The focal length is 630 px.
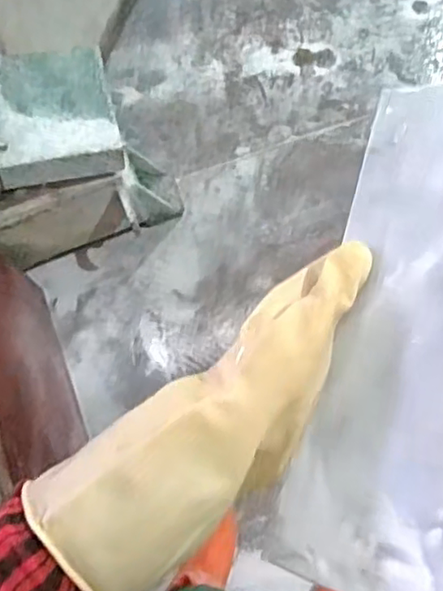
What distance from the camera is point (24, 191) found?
113.4 centimetres

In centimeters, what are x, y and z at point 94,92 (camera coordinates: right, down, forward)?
(-23.5, -38.0, 114.1)

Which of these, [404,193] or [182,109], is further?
[182,109]

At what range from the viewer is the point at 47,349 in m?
1.23

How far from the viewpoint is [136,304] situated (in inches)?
52.50

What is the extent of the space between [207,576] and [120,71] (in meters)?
1.10

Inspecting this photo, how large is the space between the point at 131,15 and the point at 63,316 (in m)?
0.77

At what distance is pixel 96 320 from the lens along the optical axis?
1.33 meters

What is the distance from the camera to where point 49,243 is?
1.28m

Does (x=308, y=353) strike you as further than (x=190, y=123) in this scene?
No

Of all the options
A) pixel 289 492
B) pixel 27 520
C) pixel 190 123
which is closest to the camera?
pixel 27 520

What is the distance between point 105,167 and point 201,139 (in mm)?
373

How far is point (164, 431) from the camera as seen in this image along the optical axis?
0.34 meters

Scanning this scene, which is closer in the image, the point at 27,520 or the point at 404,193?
the point at 27,520

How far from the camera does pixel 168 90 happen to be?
1.48 m

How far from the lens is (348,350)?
14.47 inches

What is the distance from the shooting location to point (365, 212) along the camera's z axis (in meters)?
0.39

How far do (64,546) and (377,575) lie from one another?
152 millimetres

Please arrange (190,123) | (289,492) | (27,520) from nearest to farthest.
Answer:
(27,520) < (289,492) < (190,123)

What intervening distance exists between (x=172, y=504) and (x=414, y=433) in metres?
0.13

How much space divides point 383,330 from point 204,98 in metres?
1.23

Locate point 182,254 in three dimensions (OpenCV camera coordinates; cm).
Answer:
(-8.4, -9.4, 136.3)

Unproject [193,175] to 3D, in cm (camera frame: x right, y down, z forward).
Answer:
(-6.3, -27.6, 140.8)
